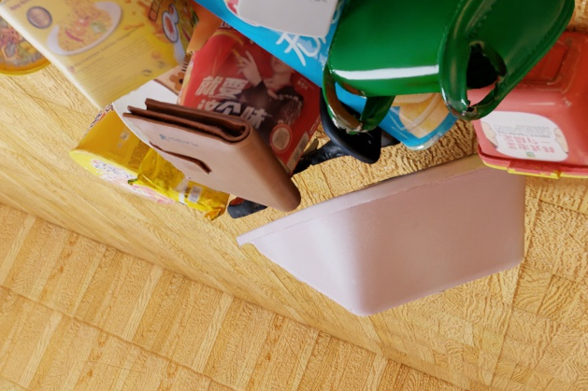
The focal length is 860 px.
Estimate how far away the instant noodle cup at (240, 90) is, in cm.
71.2
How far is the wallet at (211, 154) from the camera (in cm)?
65.8
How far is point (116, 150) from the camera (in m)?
0.958
